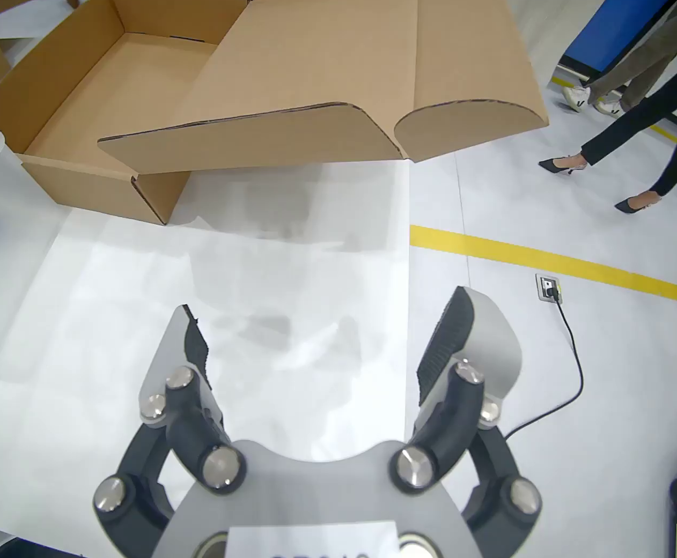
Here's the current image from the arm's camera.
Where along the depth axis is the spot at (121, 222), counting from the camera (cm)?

25.7cm

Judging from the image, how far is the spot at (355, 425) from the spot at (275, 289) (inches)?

5.6in

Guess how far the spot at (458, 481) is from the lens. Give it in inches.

26.9in

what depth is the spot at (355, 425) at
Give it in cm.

22.2cm

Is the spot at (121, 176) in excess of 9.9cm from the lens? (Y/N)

Y

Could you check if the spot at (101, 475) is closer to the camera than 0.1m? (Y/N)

N

